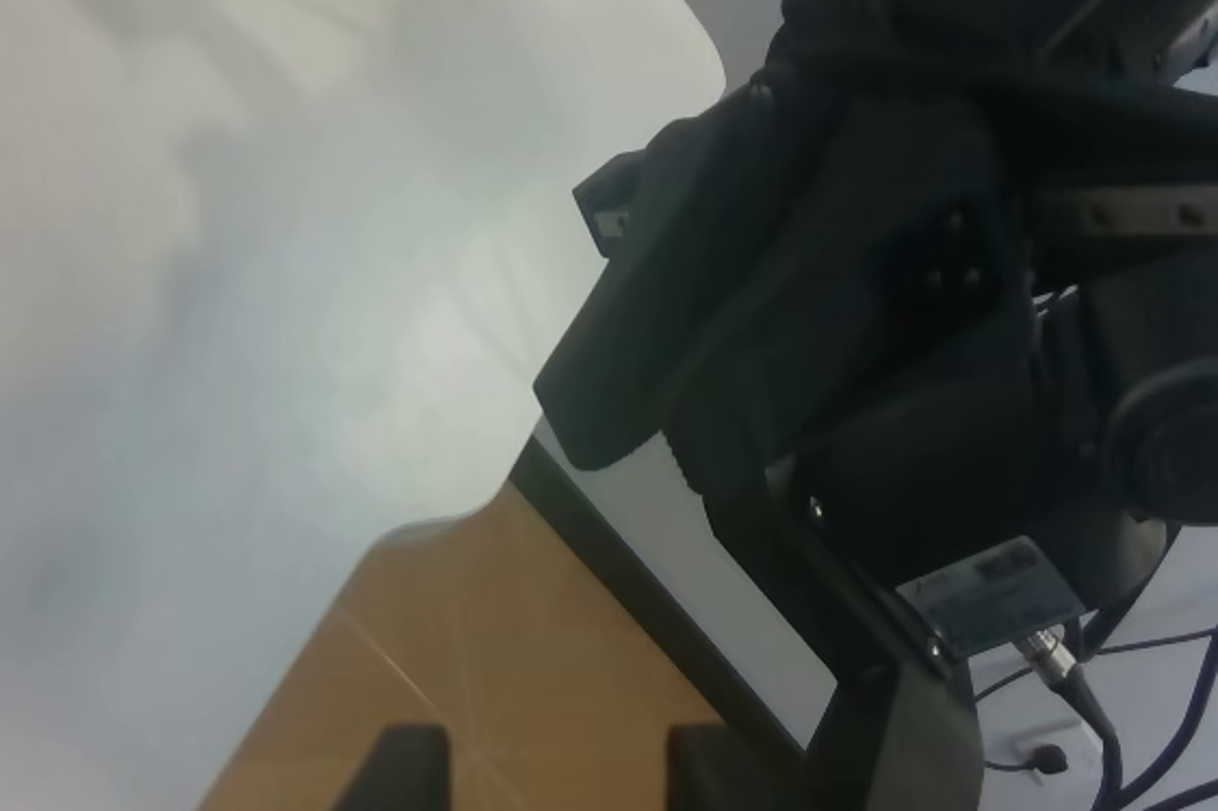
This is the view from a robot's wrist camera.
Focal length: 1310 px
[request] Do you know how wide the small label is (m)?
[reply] 0.048
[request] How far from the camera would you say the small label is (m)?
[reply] 0.443
